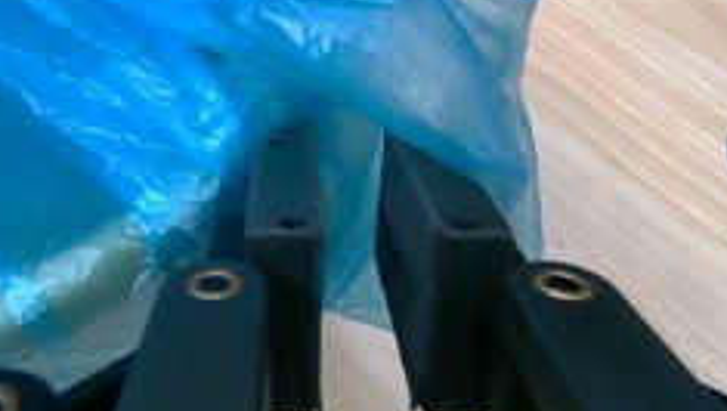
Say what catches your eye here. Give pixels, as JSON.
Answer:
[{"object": "bag", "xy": [91, 13]}]

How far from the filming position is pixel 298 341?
80 mm

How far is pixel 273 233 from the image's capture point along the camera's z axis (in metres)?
0.075

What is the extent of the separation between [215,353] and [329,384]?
22.6 centimetres

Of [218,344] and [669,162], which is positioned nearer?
[218,344]

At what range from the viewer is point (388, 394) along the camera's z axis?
0.907ft

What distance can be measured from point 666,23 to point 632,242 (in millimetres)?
127

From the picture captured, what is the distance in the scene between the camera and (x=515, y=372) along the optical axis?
75 mm

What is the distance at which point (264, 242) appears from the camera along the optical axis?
2.96 inches

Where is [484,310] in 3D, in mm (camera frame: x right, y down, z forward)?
(13, 12, 80)

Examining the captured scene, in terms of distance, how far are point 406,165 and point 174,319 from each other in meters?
0.041

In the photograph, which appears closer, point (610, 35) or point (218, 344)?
point (218, 344)

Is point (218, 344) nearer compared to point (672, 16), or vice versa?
point (218, 344)

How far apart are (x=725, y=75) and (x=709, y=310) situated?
12.1cm

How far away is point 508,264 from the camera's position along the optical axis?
3.09 inches

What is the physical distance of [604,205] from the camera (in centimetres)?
31.1

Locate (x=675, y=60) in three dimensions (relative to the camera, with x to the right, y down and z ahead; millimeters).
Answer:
(152, -72, 345)

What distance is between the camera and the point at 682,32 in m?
0.353
